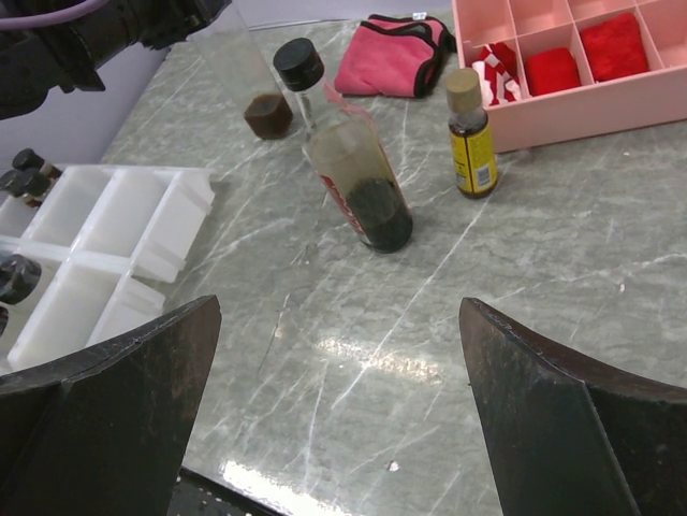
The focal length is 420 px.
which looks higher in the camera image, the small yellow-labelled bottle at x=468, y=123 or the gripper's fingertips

the small yellow-labelled bottle at x=468, y=123

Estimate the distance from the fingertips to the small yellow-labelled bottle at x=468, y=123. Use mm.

295 mm

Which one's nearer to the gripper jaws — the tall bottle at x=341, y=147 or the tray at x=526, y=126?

the tall bottle

